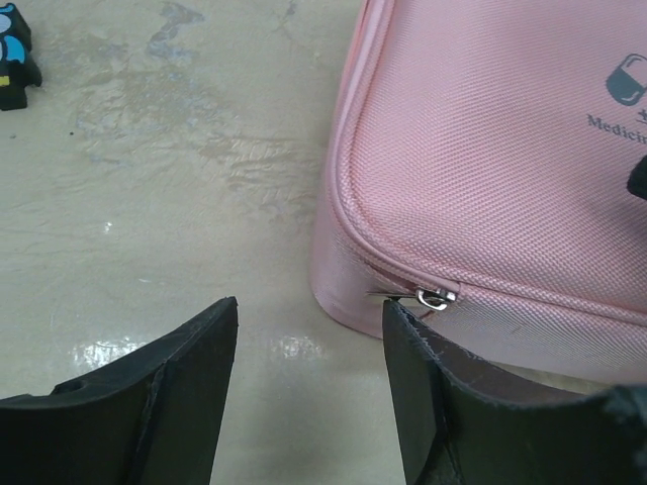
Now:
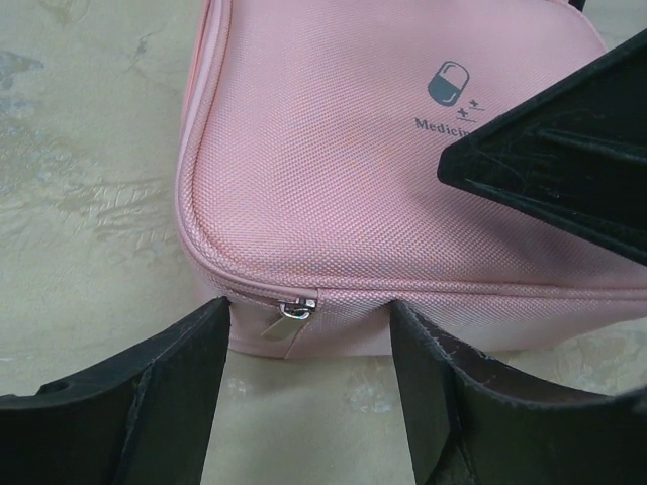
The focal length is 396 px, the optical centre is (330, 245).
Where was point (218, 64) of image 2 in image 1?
[387, 32]
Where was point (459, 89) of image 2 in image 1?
[643, 87]
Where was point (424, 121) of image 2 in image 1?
[597, 119]
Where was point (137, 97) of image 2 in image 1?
[282, 57]
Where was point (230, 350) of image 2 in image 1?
[330, 318]
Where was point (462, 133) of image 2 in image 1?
[641, 138]
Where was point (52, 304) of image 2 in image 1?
[184, 241]
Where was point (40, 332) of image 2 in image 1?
[172, 265]
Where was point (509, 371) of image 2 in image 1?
on the gripper
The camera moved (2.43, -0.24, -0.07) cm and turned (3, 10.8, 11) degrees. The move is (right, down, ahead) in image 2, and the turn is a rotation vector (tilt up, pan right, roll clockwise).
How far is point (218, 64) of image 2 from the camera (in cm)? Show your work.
Match in image 1: (387, 32)
Lens distortion: small
Without the rotation = (387, 32) rotated by (-3, -10.8, -11) degrees = (273, 58)
Disparity in x = 273 - 218 = 55 px
Pixels from centre = 273 - 330 = -57 px
Depth = (focal length * move right - pixels from centre * move ahead) / disparity = (396 * 2.43 - (-57) * (-0.07)) / 55 = (962.28 - 3.99) / 55 = 958.29 / 55 = 17.4 cm
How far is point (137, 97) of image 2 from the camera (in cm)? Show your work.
Match in image 1: (282, 57)
Lens distortion: small
Without the rotation = (282, 57) rotated by (-3, -10.8, -11) degrees = (171, 93)
Disparity in x = 171 - 137 = 34 px
Pixels from centre = 171 - 330 = -159 px
Depth = (focal length * move right - pixels from centre * move ahead) / disparity = (396 * 2.43 - (-159) * (-0.07)) / 34 = (962.28 - 11.13) / 34 = 951.15 / 34 = 28.0 cm
